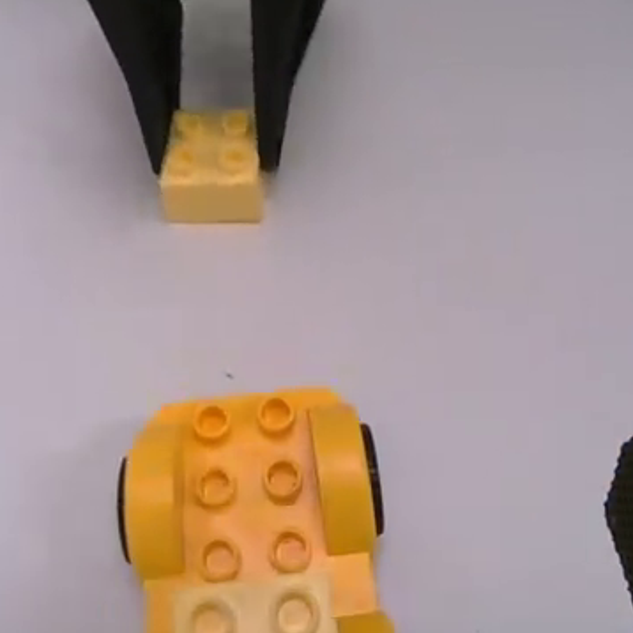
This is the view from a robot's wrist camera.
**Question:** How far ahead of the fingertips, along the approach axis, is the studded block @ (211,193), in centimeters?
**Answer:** Approx. 14.3 cm

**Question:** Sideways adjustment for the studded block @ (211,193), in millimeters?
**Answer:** Left 27 mm

